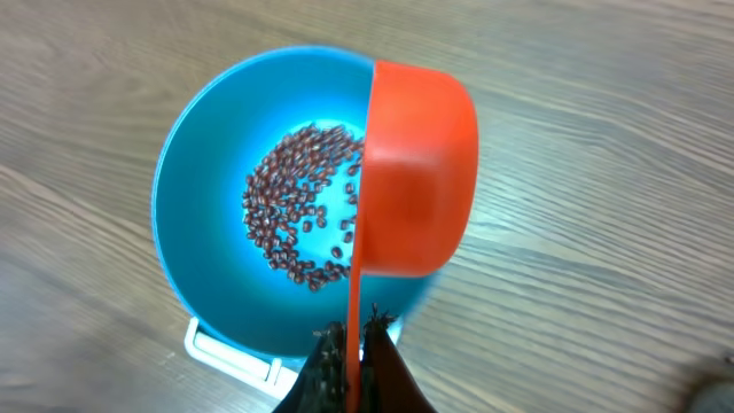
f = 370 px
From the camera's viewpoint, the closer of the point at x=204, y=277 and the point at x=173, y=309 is the point at x=204, y=277.
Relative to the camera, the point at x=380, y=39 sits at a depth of 30.3cm.
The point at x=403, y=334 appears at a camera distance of 28.2cm.
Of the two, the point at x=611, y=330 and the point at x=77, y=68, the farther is the point at x=77, y=68.
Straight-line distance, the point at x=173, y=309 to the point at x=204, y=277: 12.1cm.
